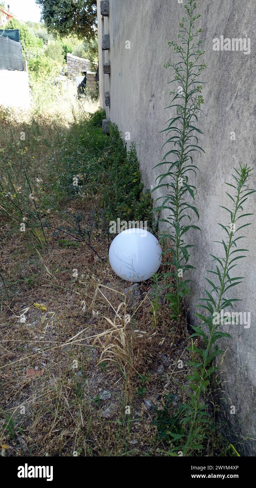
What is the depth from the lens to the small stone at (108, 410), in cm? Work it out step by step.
Edges: (102, 416), (117, 405)
True size across the view ≈ 12.0 cm
Size in the image = √((117 - 102)² + (416 - 405)²) = 19 px
Focal length ≈ 300 px
Distance = focal length × true size / size in the image = 300 × 12.0 / 19 = 189.5 cm
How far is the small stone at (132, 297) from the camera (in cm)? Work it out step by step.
Edges: (132, 284), (132, 308)
True size across the view ≈ 21.9 cm
Size in the image = 308 - 284 = 24 px
Distance = focal length × true size / size in the image = 300 × 21.9 / 24 = 273.8 cm
